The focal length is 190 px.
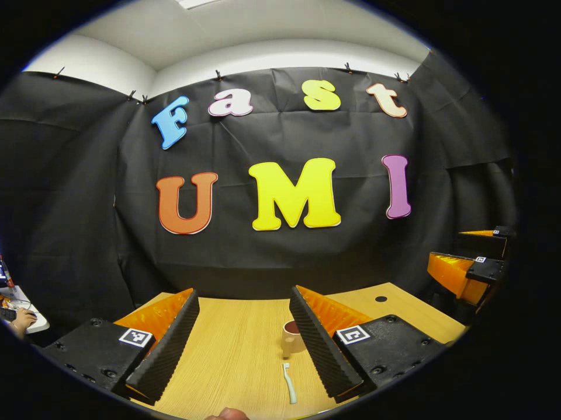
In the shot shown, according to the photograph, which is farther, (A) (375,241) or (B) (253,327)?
(A) (375,241)

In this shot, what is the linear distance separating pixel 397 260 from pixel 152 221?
126.1 cm

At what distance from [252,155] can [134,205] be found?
655 mm

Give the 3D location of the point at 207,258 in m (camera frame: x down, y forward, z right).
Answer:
(0.246, 0.761, -0.318)

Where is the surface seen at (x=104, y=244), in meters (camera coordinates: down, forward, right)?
(0.192, 0.600, -0.849)

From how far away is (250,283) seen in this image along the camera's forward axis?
2.523 feet

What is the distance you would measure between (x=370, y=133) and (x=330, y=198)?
0.45 metres

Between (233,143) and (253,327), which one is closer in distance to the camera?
(253,327)

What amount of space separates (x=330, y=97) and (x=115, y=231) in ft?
4.65

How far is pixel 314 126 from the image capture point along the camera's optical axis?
32.46 inches

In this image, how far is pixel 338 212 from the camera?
0.79m

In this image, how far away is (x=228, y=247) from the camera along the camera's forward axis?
2.519ft

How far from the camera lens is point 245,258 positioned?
0.77m

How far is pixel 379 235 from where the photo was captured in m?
0.79

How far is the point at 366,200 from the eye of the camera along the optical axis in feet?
2.55

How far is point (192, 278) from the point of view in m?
0.75
